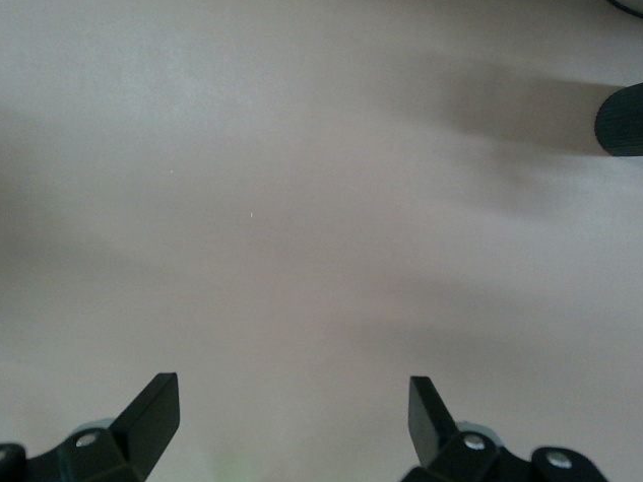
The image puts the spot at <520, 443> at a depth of 0.646 m.
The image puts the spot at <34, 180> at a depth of 0.570 m.
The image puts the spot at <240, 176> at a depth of 0.569 m.
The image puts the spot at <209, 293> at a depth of 0.602 m.
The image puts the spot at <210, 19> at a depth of 0.530 m.
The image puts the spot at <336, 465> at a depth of 0.656 m.
